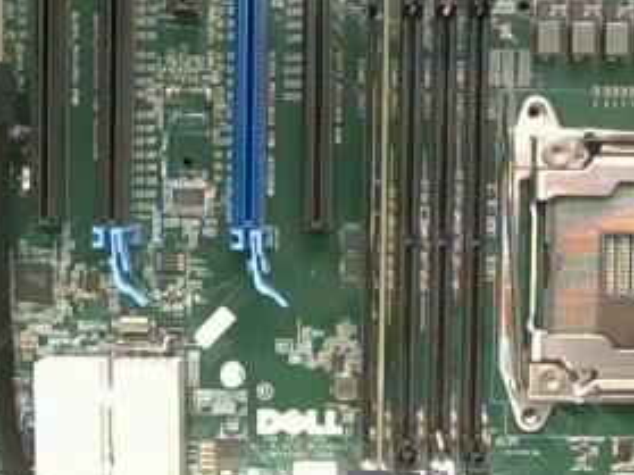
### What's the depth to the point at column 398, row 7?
10.6 inches

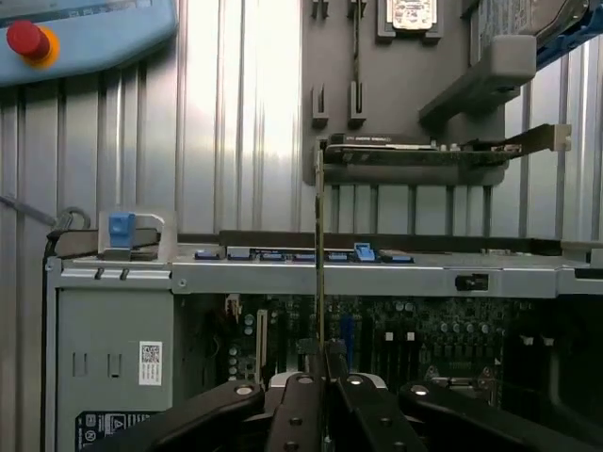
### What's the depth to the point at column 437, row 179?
15.0 inches

